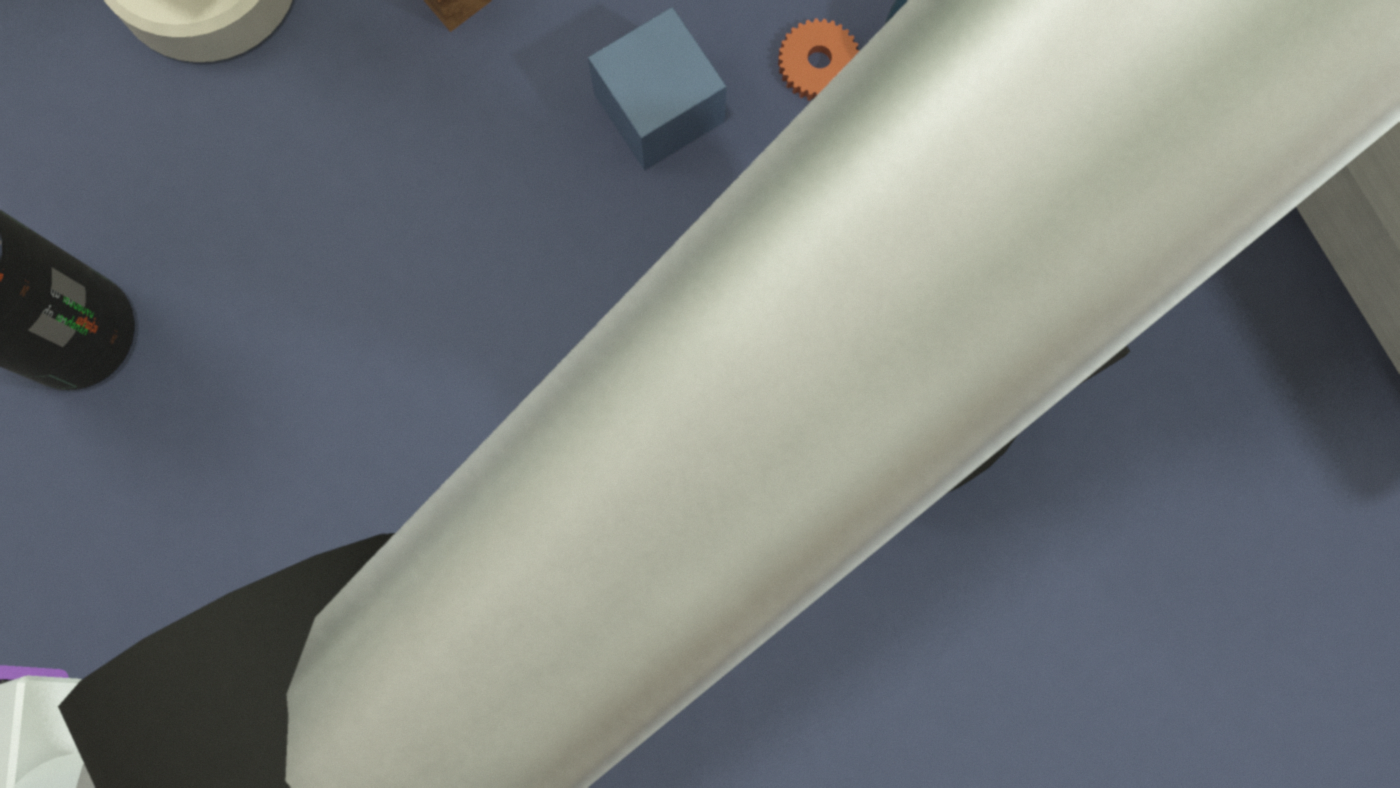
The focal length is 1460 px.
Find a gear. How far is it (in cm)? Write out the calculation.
Location: (808, 45)
Edge pixels: (785, 81), (840, 24)
Size in pixels = √((840 - 785)² + (81 - 24)²) = 79 px
Physical size ≈ 3.6 cm
Distance = focal length · physical size / size in pixels = 1460 · 3.6 / 79 = 66.5 cm
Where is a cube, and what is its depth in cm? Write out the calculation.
Location: (658, 88)
Edge pixels: (626, 35), (691, 141)
Size in pixels = √((691 - 626)² + (141 - 35)²) = 124 px
Physical size ≈ 5.5 cm
Distance = focal length · physical size / size in pixels = 1460 · 5.5 / 124 = 64.8 cm
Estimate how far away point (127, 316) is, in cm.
62.6
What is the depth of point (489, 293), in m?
0.64
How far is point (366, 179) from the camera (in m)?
0.65
